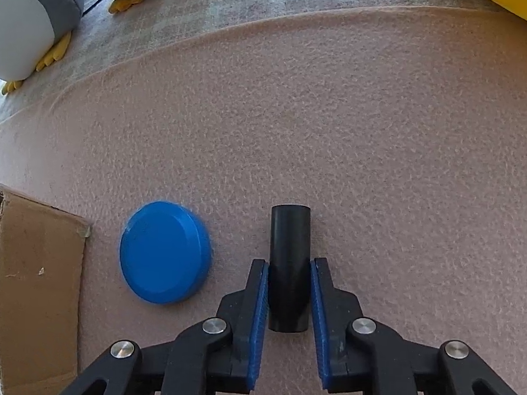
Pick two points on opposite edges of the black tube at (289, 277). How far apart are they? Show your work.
True span ≈ 5.3 cm
Edges: (289, 204), (289, 333)
Span in pixels = 333 − 204 = 129 px
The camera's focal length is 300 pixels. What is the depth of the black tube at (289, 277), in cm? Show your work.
Distance = focal length × true span ÷ span in pixels = 300 × 5.3 ÷ 129 = 12.3 cm
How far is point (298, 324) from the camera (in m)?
0.114
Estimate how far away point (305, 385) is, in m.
0.113
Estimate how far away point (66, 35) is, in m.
0.234
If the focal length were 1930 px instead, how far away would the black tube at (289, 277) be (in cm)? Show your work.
Distance = focal length × true span ÷ span in pixels = 1930 × 5.3 ÷ 129 = 79.3 cm
